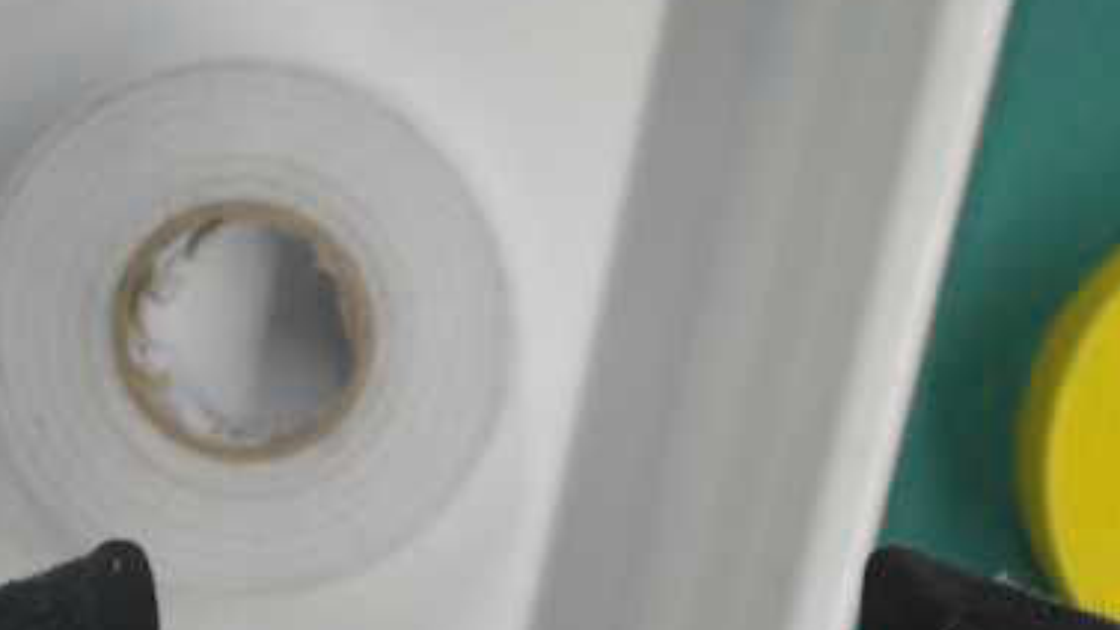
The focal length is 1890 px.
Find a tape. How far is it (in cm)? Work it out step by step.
Pixel: (248, 334)
Edges: (203, 66), (283, 586)
Apparent size = sqrt((283 - 203)**2 + (586 - 66)**2) = 526 px
True size ~ 7.1 cm
Depth = focal length * true size / apparent size = 1890 * 7.1 / 526 = 25.5 cm
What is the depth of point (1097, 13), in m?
0.26
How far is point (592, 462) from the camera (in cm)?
28.0
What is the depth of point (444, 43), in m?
0.27
